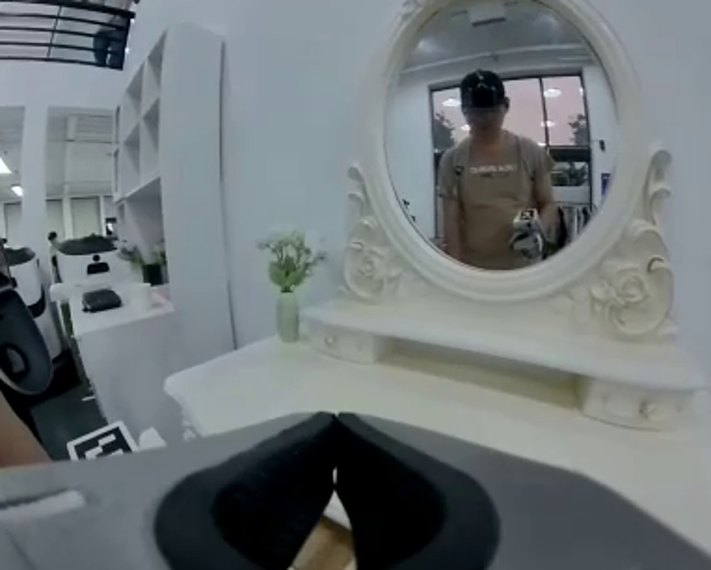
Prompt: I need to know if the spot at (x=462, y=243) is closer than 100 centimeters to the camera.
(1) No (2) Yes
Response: 2

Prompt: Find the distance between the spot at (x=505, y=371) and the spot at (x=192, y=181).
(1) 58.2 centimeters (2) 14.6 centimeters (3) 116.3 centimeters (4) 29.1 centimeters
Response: 3

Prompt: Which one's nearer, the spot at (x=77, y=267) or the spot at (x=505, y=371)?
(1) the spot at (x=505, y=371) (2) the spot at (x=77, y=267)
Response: 1

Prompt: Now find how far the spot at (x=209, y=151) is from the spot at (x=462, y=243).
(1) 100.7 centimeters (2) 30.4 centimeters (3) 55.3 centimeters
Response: 1

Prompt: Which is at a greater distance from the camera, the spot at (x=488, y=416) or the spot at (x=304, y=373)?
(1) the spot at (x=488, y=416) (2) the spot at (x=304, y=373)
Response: 2

